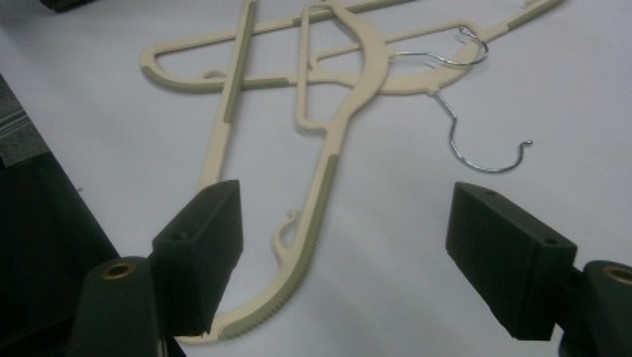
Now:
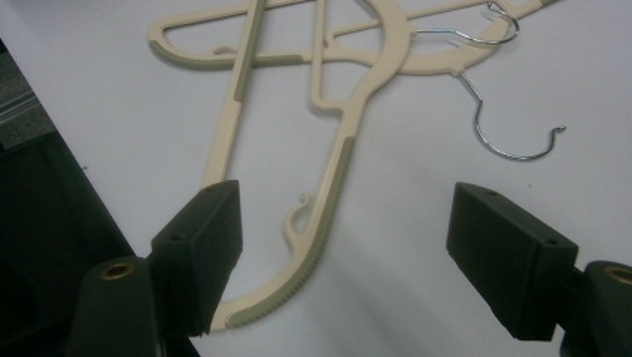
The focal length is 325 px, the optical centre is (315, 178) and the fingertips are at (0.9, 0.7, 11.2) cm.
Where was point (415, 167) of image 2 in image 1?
[396, 181]
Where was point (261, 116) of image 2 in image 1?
[250, 137]
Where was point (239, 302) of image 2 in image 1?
[231, 315]
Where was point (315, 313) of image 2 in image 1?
[304, 323]
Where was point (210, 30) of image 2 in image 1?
[200, 55]
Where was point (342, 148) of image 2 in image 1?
[326, 166]
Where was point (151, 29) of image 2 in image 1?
[143, 55]
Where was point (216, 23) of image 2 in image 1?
[206, 48]
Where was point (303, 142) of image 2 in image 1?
[289, 160]
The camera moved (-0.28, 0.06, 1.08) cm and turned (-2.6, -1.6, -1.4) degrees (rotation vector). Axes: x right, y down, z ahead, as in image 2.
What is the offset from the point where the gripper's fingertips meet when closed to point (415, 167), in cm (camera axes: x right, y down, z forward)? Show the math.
Match in image 1: (396, 181)
Lens distortion: small
Corrected for the turn = (396, 181) rotated by (2.6, 1.6, 1.4) degrees = (406, 168)
Parallax in x = 406 - 415 = -9 px, too small to triangulate
Depth ~ 19.1 cm
Right of the camera = (x - centre x) * depth / focal length = (415 - 315) * 19.1 / 325 = 5.9 cm
Down from the camera = (y - centre y) * depth / focal length = (167 - 178) * 19.1 / 325 = -0.6 cm
Offset = (right, down, depth) - fingertips = (5.9, -0.6, 19.1) - (0.9, 0.7, 11.2) = (5.0, -1.3, 7.9) cm
Between the fingers? no
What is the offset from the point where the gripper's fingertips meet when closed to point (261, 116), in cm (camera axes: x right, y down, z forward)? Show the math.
Match in image 1: (250, 137)
Lens distortion: small
Corrected for the turn = (250, 137) rotated by (2.6, 1.6, 1.4) degrees = (260, 121)
Parallax in y = 121 - 116 = 5 px, too small to triangulate
Depth ~ 21.5 cm
Right of the camera = (x - centre x) * depth / focal length = (261 - 315) * 21.5 / 325 = -3.6 cm
Down from the camera = (y - centre y) * depth / focal length = (116 - 178) * 21.5 / 325 = -4.1 cm
Offset = (right, down, depth) - fingertips = (-3.6, -4.1, 21.5) - (0.9, 0.7, 11.2) = (-4.5, -4.8, 10.3) cm
Between the fingers? no
